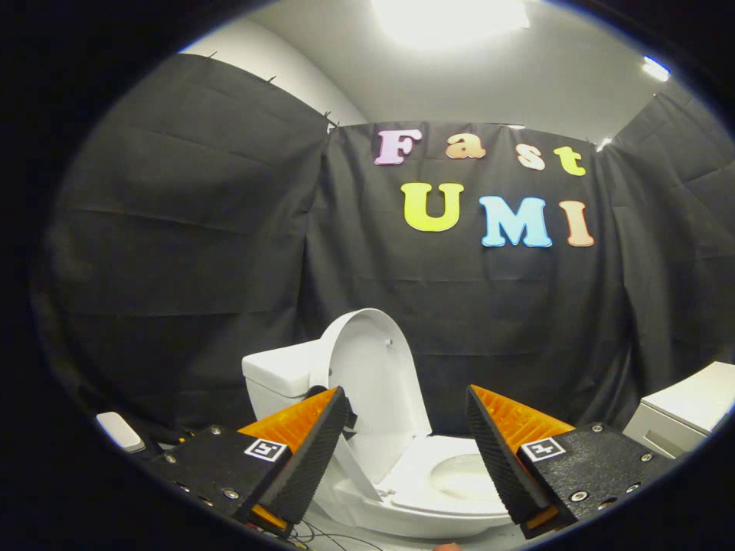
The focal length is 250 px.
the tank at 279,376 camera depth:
29.5 centimetres
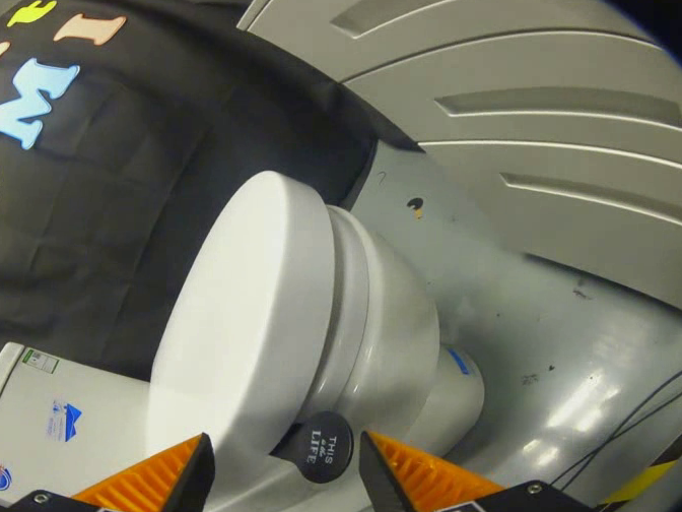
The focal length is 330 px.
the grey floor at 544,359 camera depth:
43.9 centimetres
